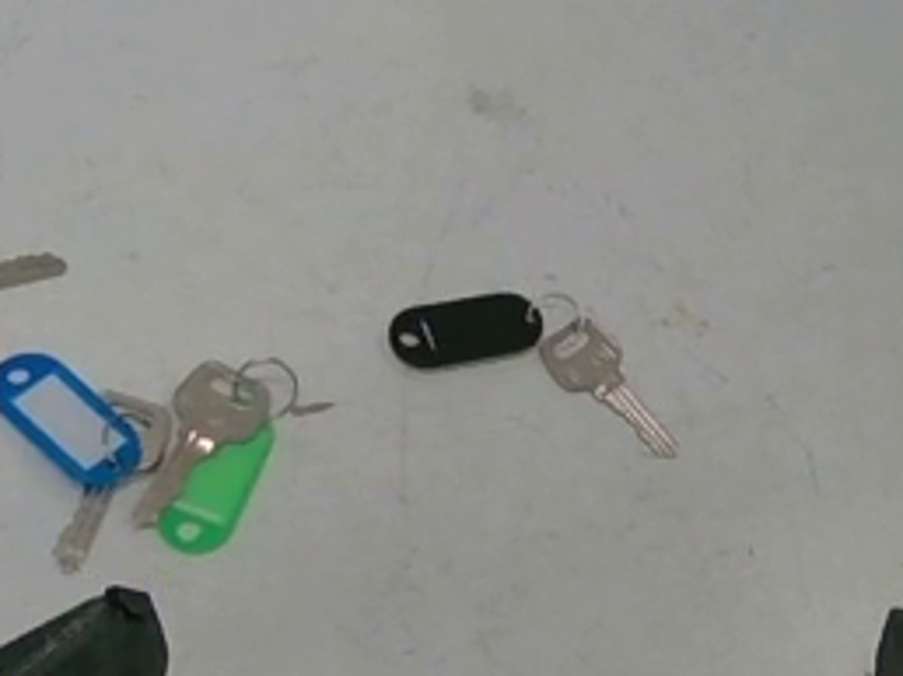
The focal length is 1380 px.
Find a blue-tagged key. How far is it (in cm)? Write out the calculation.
Pixel: (47, 404)
Opposite edges: (2, 360), (129, 476)
Span in the image = √((129 - 2)² + (476 - 360)²) = 172 px
Real span ≈ 5.0 cm
Distance = focal length · real span / span in the image = 1380 · 5.0 / 172 = 40.1 cm
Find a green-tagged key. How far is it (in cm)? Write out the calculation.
Pixel: (201, 520)
Opposite edges: (178, 550), (268, 425)
Span in the image = √((268 - 178)² + (550 - 425)²) = 154 px
Real span ≈ 4.4 cm
Distance = focal length · real span / span in the image = 1380 · 4.4 / 154 = 39.4 cm
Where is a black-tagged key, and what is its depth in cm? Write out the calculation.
Pixel: (481, 327)
Opposite edges: (390, 344), (542, 318)
Span in the image = √((542 - 390)² + (344 - 318)²) = 154 px
Real span ≈ 4.8 cm
Distance = focal length · real span / span in the image = 1380 · 4.8 / 154 = 43.0 cm
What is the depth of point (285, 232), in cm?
42.1
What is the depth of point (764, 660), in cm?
40.9
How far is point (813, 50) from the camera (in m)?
0.507
